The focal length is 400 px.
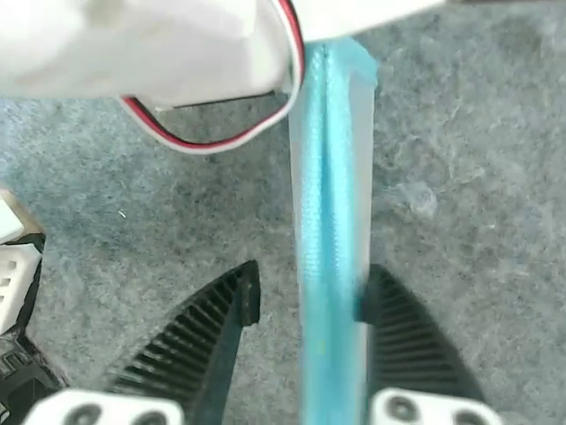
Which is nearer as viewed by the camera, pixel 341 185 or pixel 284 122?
pixel 341 185

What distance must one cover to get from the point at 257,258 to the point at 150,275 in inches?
2.41

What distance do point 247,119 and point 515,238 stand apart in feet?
0.553

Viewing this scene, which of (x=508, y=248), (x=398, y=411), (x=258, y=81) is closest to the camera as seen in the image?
(x=398, y=411)

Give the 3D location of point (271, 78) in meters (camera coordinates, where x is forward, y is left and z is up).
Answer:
(0.111, 0.006, 0.037)

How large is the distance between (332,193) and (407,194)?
11.2 centimetres

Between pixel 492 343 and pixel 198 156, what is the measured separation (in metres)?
0.209

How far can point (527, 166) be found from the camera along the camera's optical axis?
226 mm

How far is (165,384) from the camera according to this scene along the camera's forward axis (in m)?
0.082

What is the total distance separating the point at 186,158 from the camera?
0.213 m

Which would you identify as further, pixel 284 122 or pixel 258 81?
pixel 284 122

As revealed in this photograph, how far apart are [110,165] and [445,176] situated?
7.17 inches

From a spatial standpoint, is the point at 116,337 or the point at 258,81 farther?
the point at 116,337

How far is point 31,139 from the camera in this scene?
0.206 meters

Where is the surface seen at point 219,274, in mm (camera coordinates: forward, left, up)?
(228, 42, -35)

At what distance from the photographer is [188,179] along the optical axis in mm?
215

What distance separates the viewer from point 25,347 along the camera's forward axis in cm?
22.7

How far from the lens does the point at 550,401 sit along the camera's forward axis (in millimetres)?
260

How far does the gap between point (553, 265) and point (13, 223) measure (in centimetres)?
29.4

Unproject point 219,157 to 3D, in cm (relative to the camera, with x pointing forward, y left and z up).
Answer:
(21.4, 3.9, 3.0)

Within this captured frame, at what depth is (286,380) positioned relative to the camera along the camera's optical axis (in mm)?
244

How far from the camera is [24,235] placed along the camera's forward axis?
214mm

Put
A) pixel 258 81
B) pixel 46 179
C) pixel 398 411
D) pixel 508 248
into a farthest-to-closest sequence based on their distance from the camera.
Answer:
pixel 508 248
pixel 46 179
pixel 258 81
pixel 398 411
